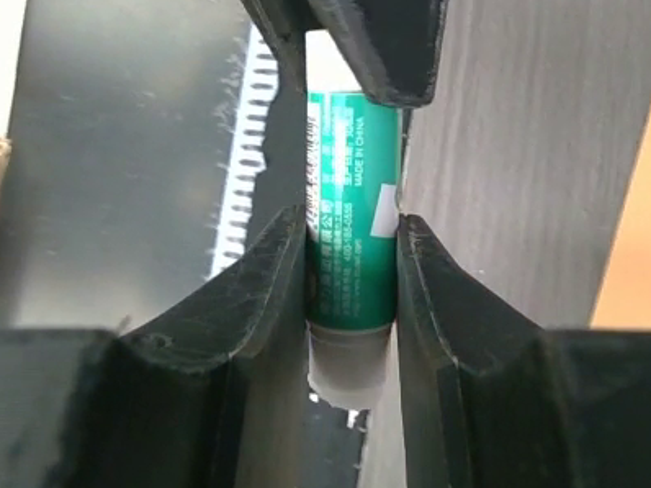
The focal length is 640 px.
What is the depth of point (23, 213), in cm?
51.3
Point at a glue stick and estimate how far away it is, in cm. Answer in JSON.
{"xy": [352, 131], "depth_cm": 12.2}
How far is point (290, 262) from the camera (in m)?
0.111
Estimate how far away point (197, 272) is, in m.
0.456
